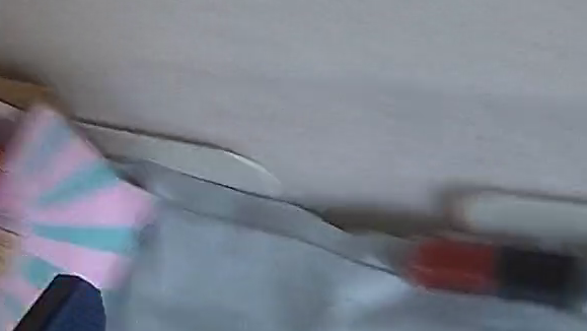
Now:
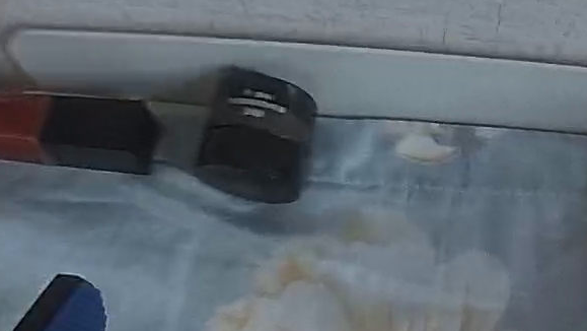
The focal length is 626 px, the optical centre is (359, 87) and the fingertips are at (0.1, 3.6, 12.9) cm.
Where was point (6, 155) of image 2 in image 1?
[445, 288]
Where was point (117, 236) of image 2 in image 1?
out of view
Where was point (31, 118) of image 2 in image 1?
[482, 262]
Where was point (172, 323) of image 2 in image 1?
out of view
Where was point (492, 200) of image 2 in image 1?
out of view
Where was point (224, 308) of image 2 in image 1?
out of view
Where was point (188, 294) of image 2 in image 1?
out of view
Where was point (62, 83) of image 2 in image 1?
[501, 234]
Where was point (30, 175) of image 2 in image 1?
[470, 304]
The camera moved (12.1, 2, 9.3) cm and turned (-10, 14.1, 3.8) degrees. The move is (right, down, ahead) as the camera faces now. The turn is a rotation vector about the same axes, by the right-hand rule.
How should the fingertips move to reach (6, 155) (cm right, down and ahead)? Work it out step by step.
Same point in image 1: (445, 288)
Lens distortion: too large to triangulate
Depth ≈ 22.5 cm
Right of the camera ≈ -14.4 cm
Down from the camera ≈ 2.8 cm
Offset = (right, down, depth) − fingertips = (-14.4, 2.8, 22.5) − (0.1, 3.6, 12.9) = (-14.5, -0.8, 9.6) cm
Would the fingertips close on that exact spot? no
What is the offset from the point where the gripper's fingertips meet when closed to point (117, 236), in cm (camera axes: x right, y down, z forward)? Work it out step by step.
Same point in image 1: out of view, so can't triangulate
Depth ≈ 22.2 cm
Right of the camera ≈ -9.3 cm
Down from the camera ≈ 5.7 cm
Offset = (right, down, depth) − fingertips = (-9.3, 5.7, 22.2) − (0.1, 3.6, 12.9) = (-9.4, 2.1, 9.3) cm
Would the fingertips close on that exact spot? no
